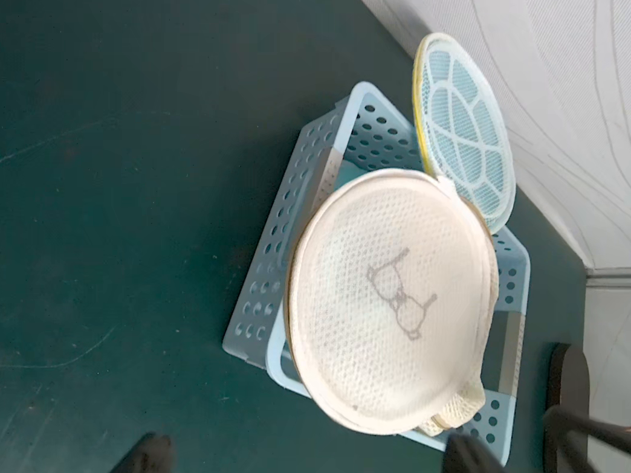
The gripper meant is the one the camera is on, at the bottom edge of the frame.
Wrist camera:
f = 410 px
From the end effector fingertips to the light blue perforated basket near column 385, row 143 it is 287 millimeters.
